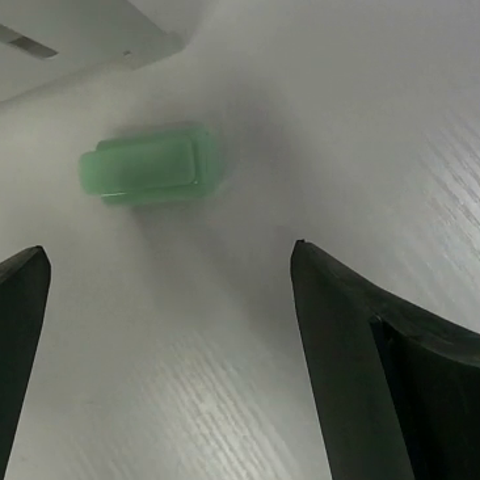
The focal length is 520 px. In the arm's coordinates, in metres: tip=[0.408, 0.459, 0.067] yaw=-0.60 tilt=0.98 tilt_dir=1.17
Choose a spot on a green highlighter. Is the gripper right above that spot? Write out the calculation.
Green highlighter: pixel (160, 167)
Where the gripper would land: (199, 249)
Offset right in the image ≈ -0.008 m
Offset up in the image ≈ 0.027 m
Image right, in the arm's axes = (cos(yaw), sin(yaw)) = (cos(-0.60), sin(-0.60)) = (0.825, -0.565)
Image up, in the arm's axes = (-sin(yaw), cos(yaw)) = (0.565, 0.825)
Move = offset right × image right + offset up × image up = -0.008 × (0.825, -0.565) + 0.027 × (0.565, 0.825) = (0.009, 0.027) m
Goal = tip + move = (0.408, 0.459) + (0.009, 0.027) = (0.417, 0.486) m
Length of the move = √(0.009² + 0.027²) = 0.028 m
Lined up (within 0.02 m)? 0.028 ≥ 0.02, so no
